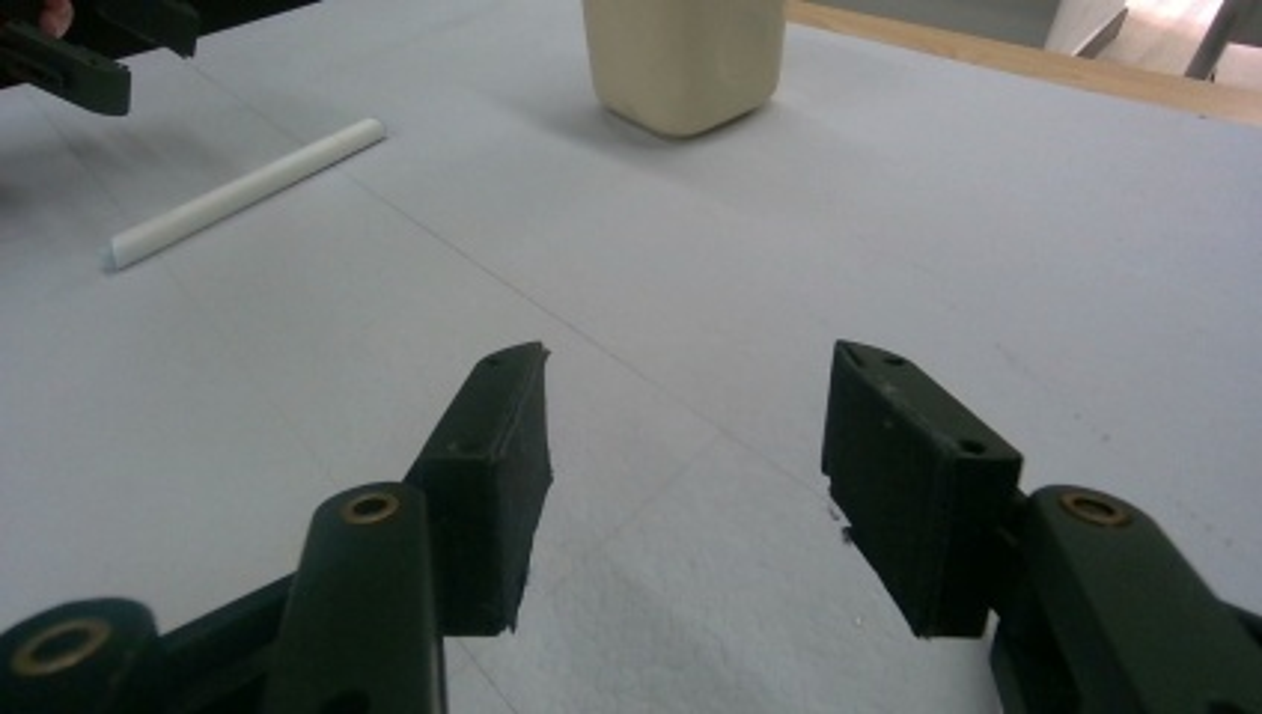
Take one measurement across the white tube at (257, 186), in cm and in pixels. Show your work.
Physical size ≈ 14.0 cm
Edge pixels: (105, 258), (382, 128)
Size in pixels = √((382 − 105)² + (258 − 128)²) = 306 px
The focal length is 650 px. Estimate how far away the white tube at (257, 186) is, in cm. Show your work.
Depth = focal length × physical size ÷ size in pixels = 650 × 14.0 ÷ 306 = 29.7 cm
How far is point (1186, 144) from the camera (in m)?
0.288
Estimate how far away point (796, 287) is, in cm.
23.8
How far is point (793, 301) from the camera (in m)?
0.232
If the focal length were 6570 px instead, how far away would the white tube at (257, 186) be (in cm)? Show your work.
Depth = focal length × physical size ÷ size in pixels = 6570 × 14.0 ÷ 306 = 300.6 cm
